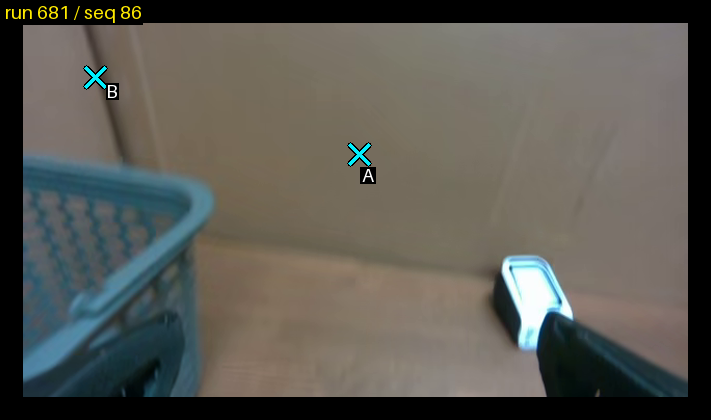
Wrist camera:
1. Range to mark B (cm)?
61.8 cm.
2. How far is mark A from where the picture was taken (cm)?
It's about 60.8 cm away.
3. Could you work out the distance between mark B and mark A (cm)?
Looks like 51.0 cm.
